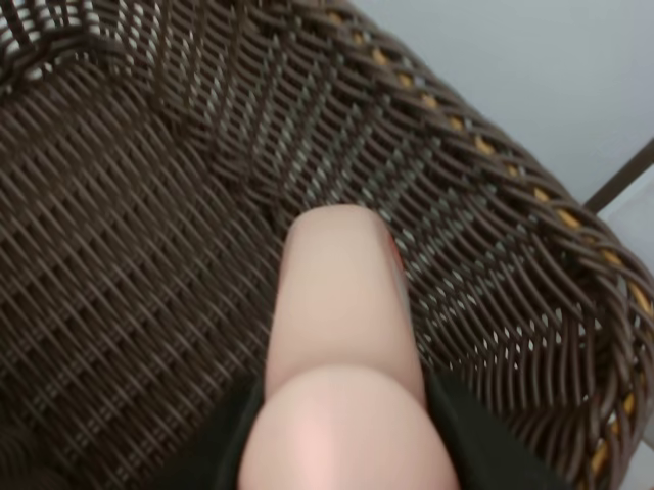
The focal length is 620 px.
**Tell me the distance between the camera and the surface at 459,19. Use inches. Reply in plain English.**
About 12.6 inches.

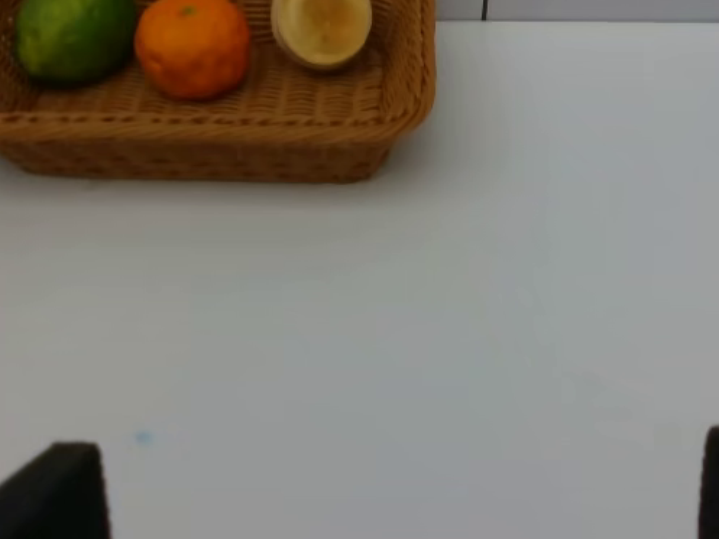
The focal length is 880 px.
**Tell me the distance between the camera and the surface at 479,500. Use inches. Reply in plain English.**
About 16.9 inches.

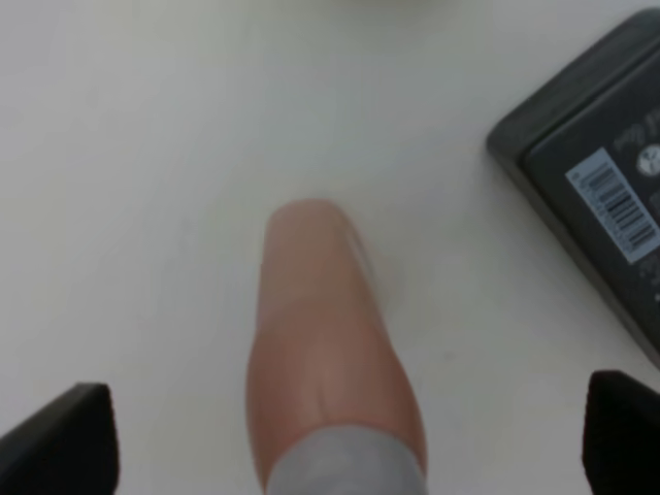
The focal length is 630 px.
**Tell me the distance between the camera and the surface at 502,190. Use inches. Reply in plain English.**
About 7.9 inches.

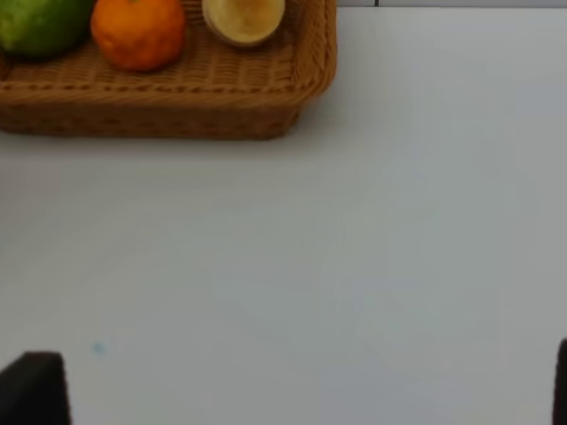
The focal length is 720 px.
**Tell me the distance between the camera and the surface at 186,293. Use inches. Reply in plain English.**
About 19.1 inches.

